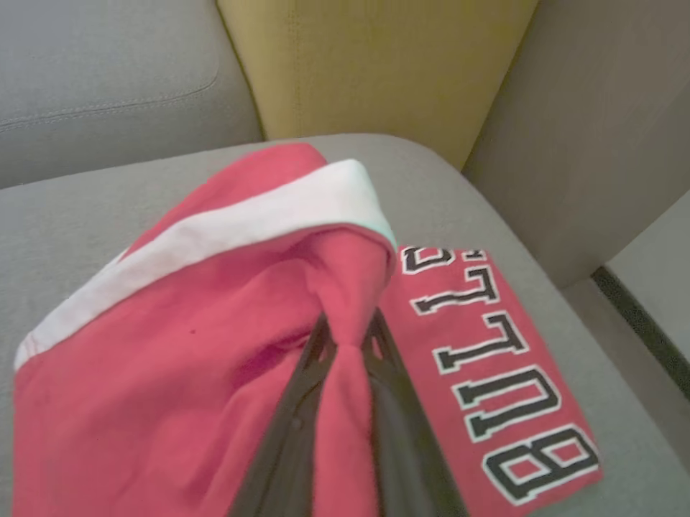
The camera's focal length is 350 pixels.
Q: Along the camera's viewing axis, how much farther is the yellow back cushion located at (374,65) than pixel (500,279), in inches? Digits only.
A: 6.4
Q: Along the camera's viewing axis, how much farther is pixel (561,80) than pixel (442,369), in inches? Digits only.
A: 9.7
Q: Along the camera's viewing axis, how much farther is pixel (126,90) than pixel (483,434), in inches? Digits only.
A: 10.0
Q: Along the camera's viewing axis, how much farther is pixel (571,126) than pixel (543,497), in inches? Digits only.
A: 10.7
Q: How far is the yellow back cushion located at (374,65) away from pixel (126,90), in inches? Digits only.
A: 11.1
